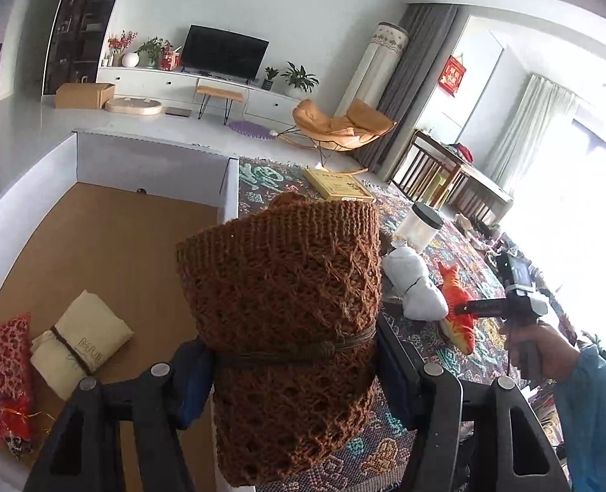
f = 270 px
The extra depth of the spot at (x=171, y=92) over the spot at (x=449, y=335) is 1.731 m.
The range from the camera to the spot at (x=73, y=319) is 0.172 m.
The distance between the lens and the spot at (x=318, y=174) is 0.698 m.
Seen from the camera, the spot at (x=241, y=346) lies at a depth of 0.081 m.
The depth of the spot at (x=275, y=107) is 2.594 m.
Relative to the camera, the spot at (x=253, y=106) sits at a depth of 2.508 m.
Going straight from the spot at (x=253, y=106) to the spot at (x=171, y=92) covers 0.891 m.
